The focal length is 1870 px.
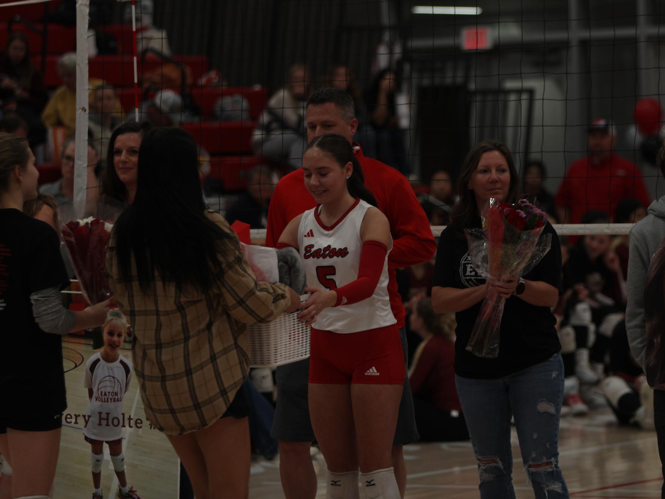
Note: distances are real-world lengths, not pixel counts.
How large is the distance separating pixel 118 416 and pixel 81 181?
1856mm

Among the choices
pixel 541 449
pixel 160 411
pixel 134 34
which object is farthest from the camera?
pixel 134 34

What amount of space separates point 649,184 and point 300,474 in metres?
18.5

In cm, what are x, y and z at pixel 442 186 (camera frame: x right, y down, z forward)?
(113, -65, 1924)

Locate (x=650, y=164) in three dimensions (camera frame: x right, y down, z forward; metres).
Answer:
(3.86, -1.04, 22.72)

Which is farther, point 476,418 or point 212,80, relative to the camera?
point 212,80

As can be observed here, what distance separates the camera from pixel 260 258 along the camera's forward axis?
6.96 meters

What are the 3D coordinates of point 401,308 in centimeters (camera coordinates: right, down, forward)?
(31, 26, 833)

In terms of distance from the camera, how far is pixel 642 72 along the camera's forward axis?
27.4 m

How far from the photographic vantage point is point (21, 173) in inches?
295

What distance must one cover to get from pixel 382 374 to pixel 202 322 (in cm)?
122

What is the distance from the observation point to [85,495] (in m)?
9.54

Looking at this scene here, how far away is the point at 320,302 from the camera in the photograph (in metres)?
6.98

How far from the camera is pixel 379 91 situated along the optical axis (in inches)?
806

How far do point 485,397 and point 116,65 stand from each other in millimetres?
17203

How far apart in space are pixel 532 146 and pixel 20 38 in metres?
9.37

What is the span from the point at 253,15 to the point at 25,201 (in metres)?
18.5

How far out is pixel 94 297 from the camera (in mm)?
7786

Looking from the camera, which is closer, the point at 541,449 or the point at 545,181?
the point at 541,449

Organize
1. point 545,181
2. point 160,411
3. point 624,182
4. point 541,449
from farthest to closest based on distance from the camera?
point 545,181 > point 624,182 > point 541,449 > point 160,411

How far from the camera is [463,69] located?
27.5 m

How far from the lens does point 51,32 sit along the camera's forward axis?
83.1 ft

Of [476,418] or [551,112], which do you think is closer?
[476,418]
